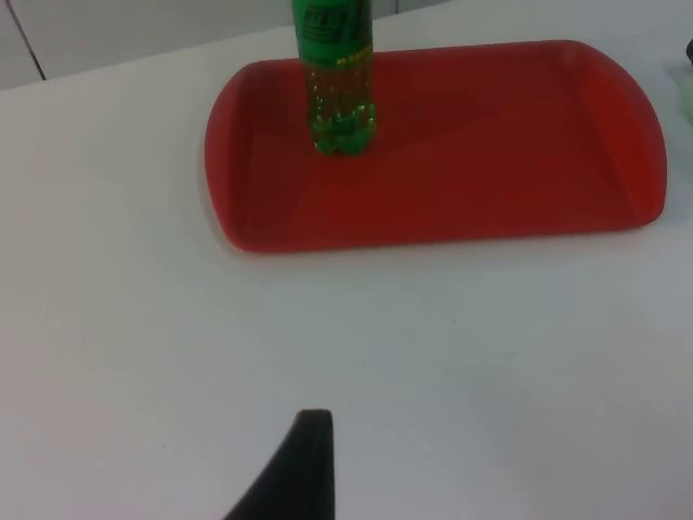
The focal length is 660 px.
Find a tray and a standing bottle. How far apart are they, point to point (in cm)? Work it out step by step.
Tray: pixel (520, 163), depth: about 57.2 cm
Standing bottle: pixel (338, 76), depth: about 52.9 cm
Offset in the image plane: about 16.7 cm
Depth offset = 57.2 - 52.9 = 4.3 cm
Distance = sqrt(offset in the image plane^2 + depth offset^2) = sqrt(16.7^2 + 4.3^2) = 17.2 cm
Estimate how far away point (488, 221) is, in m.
0.530
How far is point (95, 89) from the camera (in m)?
0.677
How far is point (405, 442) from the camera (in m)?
0.418
